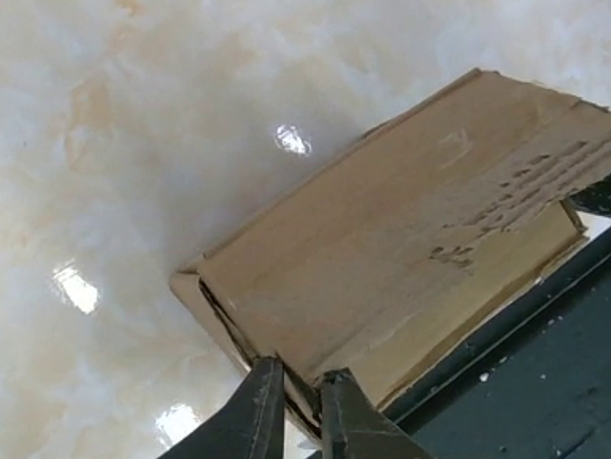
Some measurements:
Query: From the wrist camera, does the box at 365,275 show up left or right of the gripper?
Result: right
